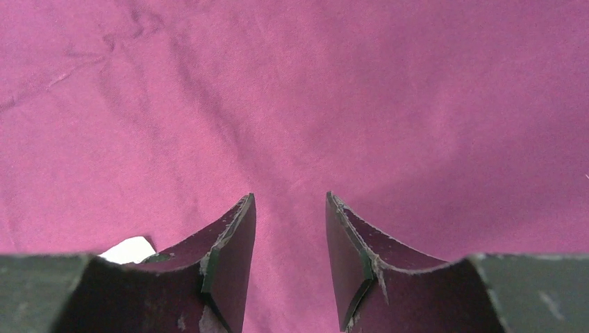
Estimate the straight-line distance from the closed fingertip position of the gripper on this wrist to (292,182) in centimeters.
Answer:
6.2

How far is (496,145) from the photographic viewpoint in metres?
0.195

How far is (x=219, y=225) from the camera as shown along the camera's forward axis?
10.2 centimetres

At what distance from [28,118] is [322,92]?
0.712 ft

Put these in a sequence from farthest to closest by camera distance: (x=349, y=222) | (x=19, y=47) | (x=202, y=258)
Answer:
(x=19, y=47) → (x=349, y=222) → (x=202, y=258)

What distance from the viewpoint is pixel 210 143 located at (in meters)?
0.212

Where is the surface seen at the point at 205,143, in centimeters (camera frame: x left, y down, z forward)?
(6.1, -1.7, 21.2)

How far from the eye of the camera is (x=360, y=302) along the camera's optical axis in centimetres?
7.3

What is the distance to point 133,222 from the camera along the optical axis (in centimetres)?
22.7

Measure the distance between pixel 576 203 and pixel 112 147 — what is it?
0.324 m

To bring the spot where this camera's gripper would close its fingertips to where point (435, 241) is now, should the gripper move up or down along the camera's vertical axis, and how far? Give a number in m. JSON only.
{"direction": "down", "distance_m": 0.035}

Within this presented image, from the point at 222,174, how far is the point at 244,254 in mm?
114

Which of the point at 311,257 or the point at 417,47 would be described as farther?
the point at 311,257

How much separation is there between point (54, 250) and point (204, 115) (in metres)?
0.168

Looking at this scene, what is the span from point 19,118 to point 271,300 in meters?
0.232

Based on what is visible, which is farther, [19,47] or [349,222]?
[19,47]

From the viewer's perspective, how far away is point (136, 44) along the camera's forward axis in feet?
0.669

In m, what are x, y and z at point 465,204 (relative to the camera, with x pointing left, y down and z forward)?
(-0.118, 0.025, 0.204)

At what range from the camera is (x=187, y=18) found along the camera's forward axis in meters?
0.198

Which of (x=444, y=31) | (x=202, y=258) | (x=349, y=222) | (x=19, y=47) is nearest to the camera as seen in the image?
(x=202, y=258)

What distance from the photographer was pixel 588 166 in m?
0.193

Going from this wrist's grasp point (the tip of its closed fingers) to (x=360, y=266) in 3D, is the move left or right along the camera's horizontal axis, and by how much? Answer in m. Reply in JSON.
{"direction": "right", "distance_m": 0.018}

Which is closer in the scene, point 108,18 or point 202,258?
point 202,258

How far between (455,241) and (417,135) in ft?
0.261

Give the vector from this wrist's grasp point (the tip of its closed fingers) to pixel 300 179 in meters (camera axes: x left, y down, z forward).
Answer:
(-0.007, -0.009, 0.061)

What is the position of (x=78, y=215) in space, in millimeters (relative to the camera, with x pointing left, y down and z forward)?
(166, 37, 230)

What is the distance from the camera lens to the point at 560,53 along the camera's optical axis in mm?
183
